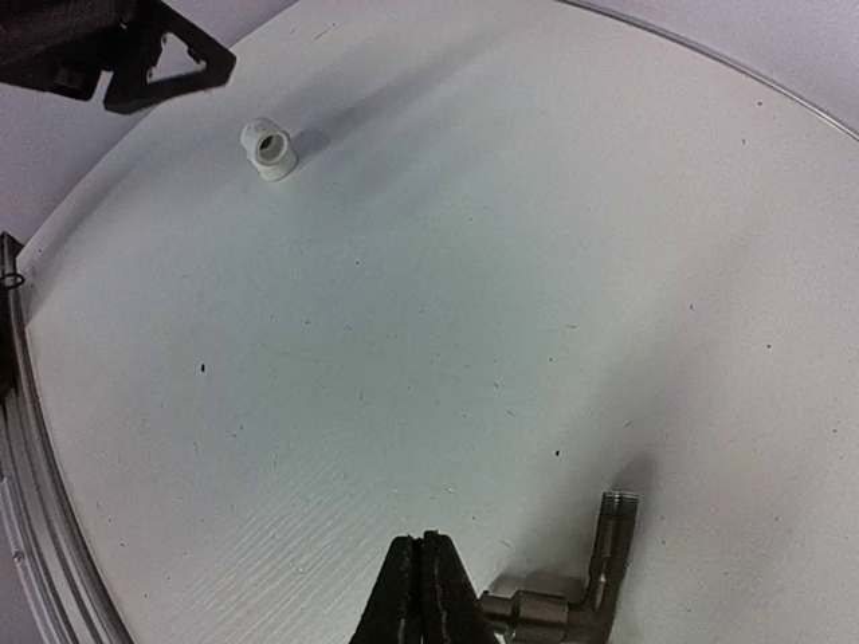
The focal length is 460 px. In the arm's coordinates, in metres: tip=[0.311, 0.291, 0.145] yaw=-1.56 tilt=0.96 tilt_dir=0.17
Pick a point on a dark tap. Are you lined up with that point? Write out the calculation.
Dark tap: pixel (597, 578)
Going straight down, the gripper lands at: (429, 553)
Offset right in the image ≈ 0.056 m
Offset up in the image ≈ -0.022 m
Image right, in the arm's axes = (cos(yaw), sin(yaw)) = (cos(-1.56), sin(-1.56)) = (0.011, -1.000)
Image up, in the arm's axes = (-sin(yaw), cos(yaw)) = (1.000, 0.011)
Move = offset right * image right + offset up * image up = 0.056 * (0.011, -1.000) + (-0.022) * (1.000, 0.011) = (-0.021, -0.056) m
Target = tip + move = (0.311, 0.291) + (-0.021, -0.056) = (0.290, 0.235) m
Distance to move = sqrt((-0.021)^2 + (-0.056)^2) = 0.060 m
Lined up (within 0.02 m)? 0.060 >= 0.02, so no
